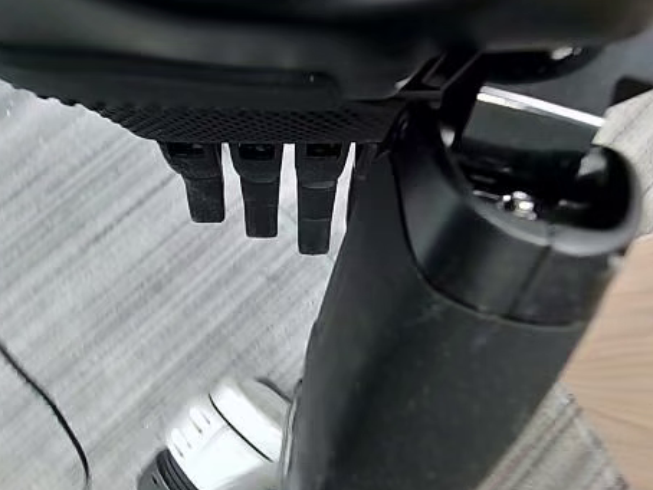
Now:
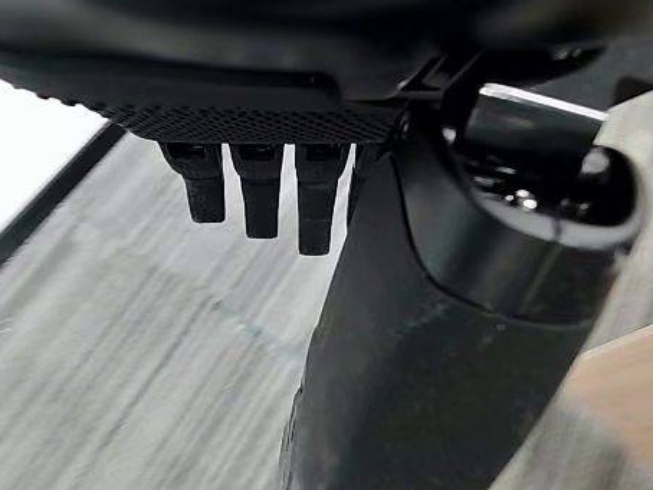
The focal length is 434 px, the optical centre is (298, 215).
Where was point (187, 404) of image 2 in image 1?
[173, 225]
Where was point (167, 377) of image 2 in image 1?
[159, 197]
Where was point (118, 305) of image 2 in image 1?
hidden
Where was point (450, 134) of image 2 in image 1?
on the gripper
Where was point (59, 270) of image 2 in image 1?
hidden
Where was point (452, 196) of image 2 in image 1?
on the gripper
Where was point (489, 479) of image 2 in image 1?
on the gripper
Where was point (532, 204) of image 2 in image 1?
on the gripper
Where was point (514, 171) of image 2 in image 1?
on the gripper
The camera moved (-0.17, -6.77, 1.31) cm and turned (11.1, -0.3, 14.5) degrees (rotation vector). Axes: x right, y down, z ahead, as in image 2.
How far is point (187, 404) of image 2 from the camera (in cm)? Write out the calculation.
Same point in image 1: (173, 225)
Lens distortion: small
With the camera's turn undone = (173, 225) rotated by (-11.1, 0.3, -14.5) degrees = (189, 342)
Shift in y = 342 − 404 = -62 px
Pixels from centre = 342 − 215 = 127 px
Depth = (focal length × move down − pixels from centre × move ahead) / shift = (434 × (-6.77) − 127 × 1.31) / (-62) = (-2938.18 − 166.37) / (-62) = -3104.55 / (-62) = 50.1 cm
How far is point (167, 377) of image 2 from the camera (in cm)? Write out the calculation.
Same point in image 1: (159, 197)
Lens distortion: small
With the camera's turn undone = (159, 197) rotated by (-11.1, 0.3, -14.5) degrees = (170, 317)
Shift in y = 317 − 377 = -60 px
Pixels from centre = 317 − 215 = 102 px
Depth = (focal length × move down − pixels from centre × move ahead) / shift = (434 × (-6.77) − 102 × 1.31) / (-60) = (-2938.18 − 133.62) / (-60) = -3071.8 / (-60) = 51.2 cm
